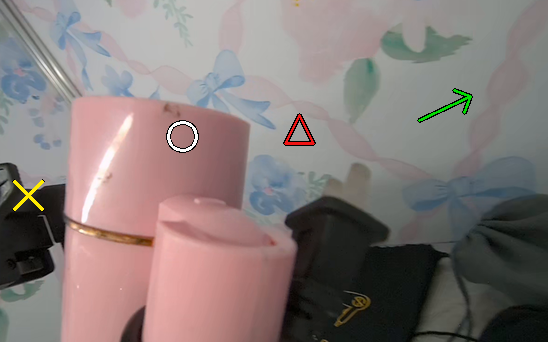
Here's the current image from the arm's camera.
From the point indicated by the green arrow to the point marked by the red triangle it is 0.210 m.
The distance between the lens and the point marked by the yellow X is 0.194 m.
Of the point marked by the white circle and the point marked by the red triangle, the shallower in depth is the point marked by the white circle.
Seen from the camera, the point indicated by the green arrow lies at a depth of 0.418 m.
